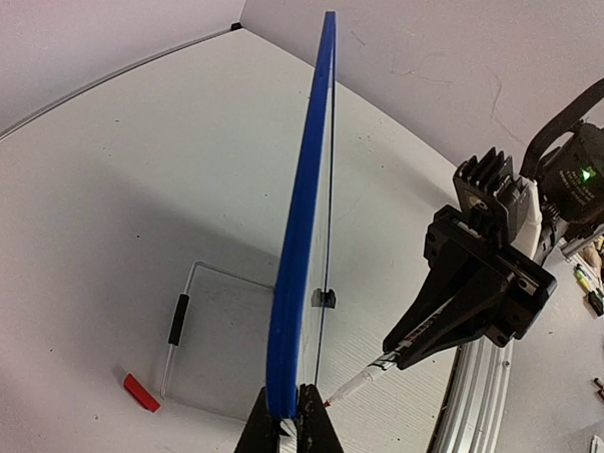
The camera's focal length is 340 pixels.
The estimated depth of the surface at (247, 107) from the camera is 56.9cm.
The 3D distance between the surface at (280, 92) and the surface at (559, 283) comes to 77.2cm.
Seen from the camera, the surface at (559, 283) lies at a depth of 65.3cm.
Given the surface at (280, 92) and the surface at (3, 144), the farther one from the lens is the surface at (280, 92).
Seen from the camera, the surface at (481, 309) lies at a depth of 18.5cm.
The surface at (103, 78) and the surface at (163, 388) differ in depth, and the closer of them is the surface at (163, 388).
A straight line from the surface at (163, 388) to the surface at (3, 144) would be 40.3cm long.
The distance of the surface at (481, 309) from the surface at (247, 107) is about 50.6cm.
